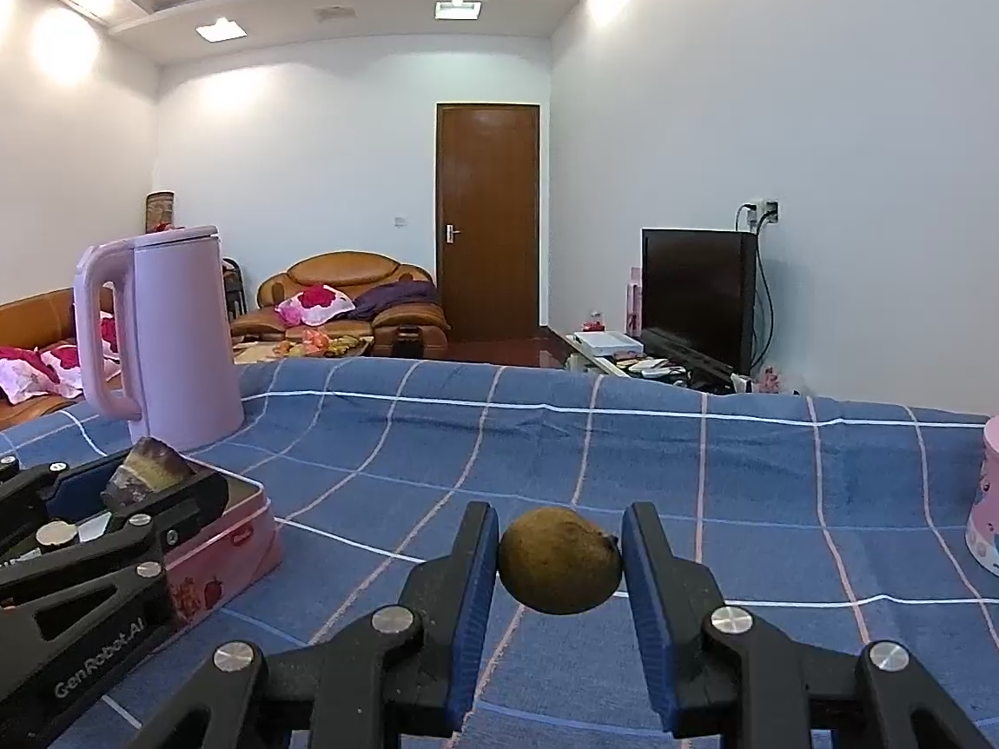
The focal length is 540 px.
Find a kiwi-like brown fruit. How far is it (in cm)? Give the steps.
Location: (560, 563)
Edge pixels: (506, 531), (610, 596)
Size in the image = √((610 − 506)² + (596 − 531)²) = 123 px
True size ≈ 2.7 cm
Depth = focal length × true size / size in the image = 540 × 2.7 / 123 = 11.9 cm
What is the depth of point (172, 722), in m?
0.047
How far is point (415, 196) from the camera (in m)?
4.122
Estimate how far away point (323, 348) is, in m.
2.257
